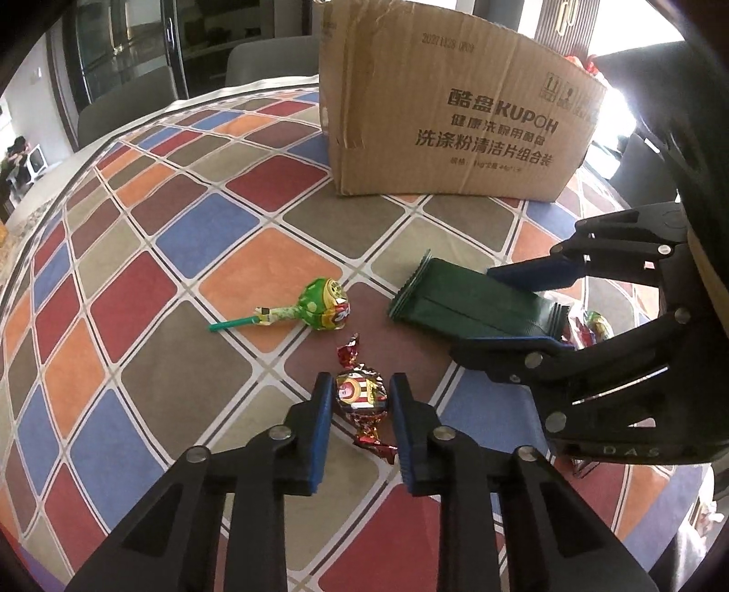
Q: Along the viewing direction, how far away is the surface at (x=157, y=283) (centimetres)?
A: 15.2 cm
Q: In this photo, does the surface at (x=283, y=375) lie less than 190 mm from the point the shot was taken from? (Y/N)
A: Y
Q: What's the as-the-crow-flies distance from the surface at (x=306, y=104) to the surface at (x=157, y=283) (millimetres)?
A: 343 mm
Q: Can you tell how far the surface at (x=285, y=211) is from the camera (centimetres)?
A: 19.1 cm
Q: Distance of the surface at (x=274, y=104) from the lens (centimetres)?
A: 33.3 cm
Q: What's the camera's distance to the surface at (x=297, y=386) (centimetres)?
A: 12.8 cm
